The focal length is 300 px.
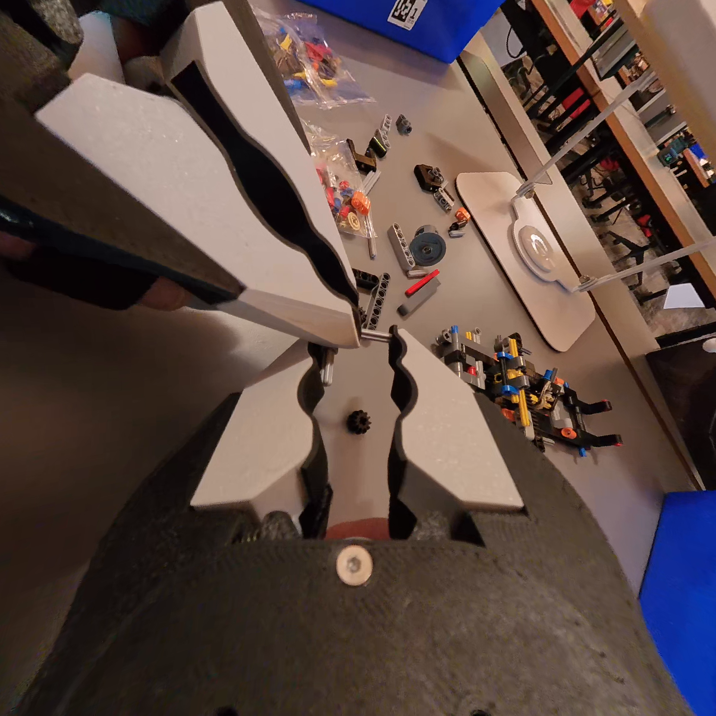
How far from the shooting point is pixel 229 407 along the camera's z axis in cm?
8.6

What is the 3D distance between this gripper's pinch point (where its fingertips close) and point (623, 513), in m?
0.325

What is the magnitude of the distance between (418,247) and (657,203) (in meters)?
1.587

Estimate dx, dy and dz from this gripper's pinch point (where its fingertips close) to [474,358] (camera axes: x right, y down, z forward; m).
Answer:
(0.090, 0.016, 0.082)

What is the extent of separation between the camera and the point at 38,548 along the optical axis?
0.099 meters

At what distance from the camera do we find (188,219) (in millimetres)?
63

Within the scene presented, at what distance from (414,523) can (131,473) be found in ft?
0.426

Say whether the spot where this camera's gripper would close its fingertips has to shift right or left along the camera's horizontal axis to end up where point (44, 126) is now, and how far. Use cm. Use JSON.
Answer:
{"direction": "left", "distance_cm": 4.8}

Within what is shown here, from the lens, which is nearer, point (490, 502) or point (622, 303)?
point (490, 502)

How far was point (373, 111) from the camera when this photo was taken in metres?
0.291

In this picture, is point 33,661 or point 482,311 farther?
point 482,311

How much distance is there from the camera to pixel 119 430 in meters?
0.119

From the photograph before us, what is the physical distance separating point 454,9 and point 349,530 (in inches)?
21.71

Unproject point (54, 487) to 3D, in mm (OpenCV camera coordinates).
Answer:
(-106, 45, 105)

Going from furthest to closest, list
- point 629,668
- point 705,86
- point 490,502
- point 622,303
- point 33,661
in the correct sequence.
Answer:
point 622,303 > point 705,86 > point 33,661 > point 490,502 > point 629,668

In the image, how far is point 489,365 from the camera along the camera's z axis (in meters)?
0.240

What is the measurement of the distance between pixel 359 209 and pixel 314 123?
0.090 metres

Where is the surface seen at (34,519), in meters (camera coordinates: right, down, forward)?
(-0.108, 0.054, 0.100)

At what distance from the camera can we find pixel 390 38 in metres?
0.358

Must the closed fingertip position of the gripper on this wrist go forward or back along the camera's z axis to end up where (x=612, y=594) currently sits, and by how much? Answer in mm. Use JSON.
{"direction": "back", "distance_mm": 103}

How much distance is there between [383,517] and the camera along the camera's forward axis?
0.533 feet

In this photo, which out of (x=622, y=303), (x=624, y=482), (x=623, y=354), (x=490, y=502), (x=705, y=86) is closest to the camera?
(x=490, y=502)

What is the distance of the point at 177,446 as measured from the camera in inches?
5.00

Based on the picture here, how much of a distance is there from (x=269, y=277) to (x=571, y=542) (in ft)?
0.287

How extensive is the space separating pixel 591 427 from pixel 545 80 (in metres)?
1.731

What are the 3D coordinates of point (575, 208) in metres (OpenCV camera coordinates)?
(0.376, -0.257, 0.518)

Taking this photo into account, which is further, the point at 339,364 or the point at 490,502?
the point at 339,364
